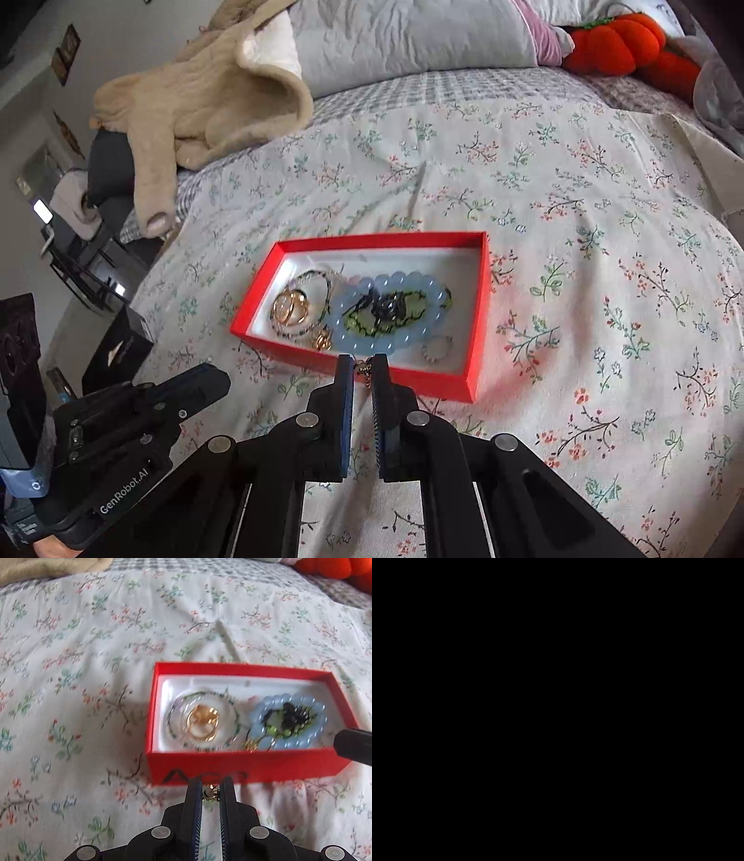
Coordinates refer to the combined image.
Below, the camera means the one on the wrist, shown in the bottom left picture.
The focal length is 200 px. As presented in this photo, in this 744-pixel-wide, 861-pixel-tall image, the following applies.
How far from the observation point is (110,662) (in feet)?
0.950

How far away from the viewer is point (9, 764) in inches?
7.32

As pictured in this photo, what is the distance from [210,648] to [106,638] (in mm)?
155

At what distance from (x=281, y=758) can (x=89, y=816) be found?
0.510ft

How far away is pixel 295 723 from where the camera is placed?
0.614ft

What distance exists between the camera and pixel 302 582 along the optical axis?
52.5 centimetres

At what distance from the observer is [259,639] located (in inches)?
14.08

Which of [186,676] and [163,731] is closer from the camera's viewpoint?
[163,731]

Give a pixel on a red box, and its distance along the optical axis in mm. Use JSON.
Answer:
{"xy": [245, 669], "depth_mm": 218}

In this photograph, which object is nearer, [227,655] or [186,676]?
[186,676]

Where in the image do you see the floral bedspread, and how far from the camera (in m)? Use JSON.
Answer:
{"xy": [65, 662], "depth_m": 0.285}

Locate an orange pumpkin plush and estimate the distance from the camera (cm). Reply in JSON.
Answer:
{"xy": [343, 561], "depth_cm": 55.6}

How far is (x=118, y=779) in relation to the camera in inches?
7.60

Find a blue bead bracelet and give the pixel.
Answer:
(314, 728)

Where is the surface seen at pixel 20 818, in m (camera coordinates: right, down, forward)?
(-0.145, 0.089, 0.155)

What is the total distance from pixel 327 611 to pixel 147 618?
1.217 ft

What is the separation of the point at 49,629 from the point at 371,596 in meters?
0.933

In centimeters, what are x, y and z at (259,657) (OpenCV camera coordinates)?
(9.8, -7.1, 30.9)

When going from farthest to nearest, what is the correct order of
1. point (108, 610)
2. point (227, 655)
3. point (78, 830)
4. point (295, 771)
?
point (108, 610)
point (227, 655)
point (295, 771)
point (78, 830)

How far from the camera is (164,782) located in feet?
0.635

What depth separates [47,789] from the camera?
17.6 centimetres
